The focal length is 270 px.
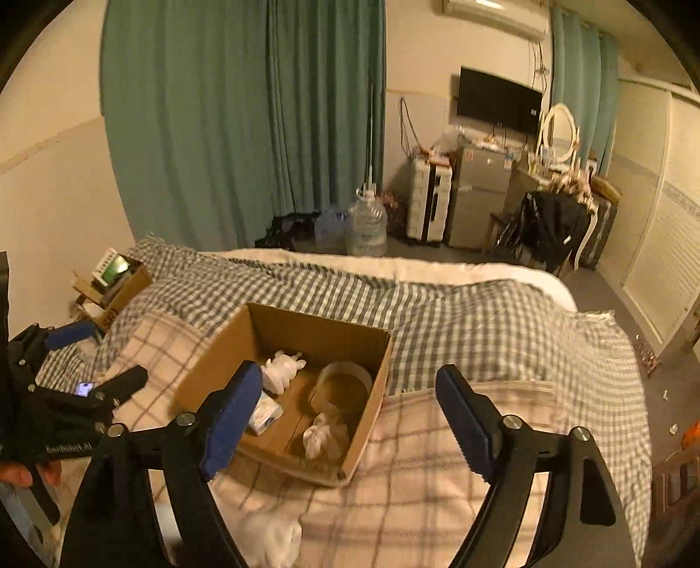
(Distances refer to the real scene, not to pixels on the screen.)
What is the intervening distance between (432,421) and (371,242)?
5.005ft

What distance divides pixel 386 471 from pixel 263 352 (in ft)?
0.91

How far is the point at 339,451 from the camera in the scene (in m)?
0.29

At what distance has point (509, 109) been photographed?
1471 millimetres

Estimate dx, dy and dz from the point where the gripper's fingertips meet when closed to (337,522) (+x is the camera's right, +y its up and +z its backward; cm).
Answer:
(-1.4, -20.2, -7.5)

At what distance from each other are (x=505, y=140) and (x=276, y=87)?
1.89 metres

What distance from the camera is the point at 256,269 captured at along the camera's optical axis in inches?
22.88

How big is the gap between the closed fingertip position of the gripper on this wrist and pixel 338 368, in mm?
275

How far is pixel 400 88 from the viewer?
1.60m

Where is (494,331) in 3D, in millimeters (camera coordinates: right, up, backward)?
(214, -58, -357)

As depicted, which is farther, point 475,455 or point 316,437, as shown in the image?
point 316,437

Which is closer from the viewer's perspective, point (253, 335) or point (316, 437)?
point (316, 437)

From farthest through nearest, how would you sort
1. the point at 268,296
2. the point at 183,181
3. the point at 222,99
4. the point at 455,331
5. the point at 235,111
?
the point at 235,111 → the point at 222,99 → the point at 183,181 → the point at 268,296 → the point at 455,331

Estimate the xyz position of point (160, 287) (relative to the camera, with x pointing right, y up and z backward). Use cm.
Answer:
(-38.7, 1.1, -45.5)

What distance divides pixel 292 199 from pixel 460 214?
4.754 ft

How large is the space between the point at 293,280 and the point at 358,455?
1.211 feet

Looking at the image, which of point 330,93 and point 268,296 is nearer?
point 268,296

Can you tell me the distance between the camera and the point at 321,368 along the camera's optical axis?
412 millimetres

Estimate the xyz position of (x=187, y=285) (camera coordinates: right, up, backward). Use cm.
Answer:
(-32.7, 1.4, -47.4)

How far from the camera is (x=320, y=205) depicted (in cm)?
232.2

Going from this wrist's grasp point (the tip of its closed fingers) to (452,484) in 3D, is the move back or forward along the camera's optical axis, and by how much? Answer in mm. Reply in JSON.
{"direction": "forward", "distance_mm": 89}

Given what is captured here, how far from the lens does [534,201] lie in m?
1.03

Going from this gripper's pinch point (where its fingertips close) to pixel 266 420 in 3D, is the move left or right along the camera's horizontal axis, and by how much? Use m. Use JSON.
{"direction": "left", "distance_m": 0.113}

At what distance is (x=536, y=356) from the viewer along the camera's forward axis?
12.72 inches

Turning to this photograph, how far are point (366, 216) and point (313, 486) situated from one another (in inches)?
61.63

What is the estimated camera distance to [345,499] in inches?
9.63

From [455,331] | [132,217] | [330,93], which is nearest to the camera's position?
[455,331]
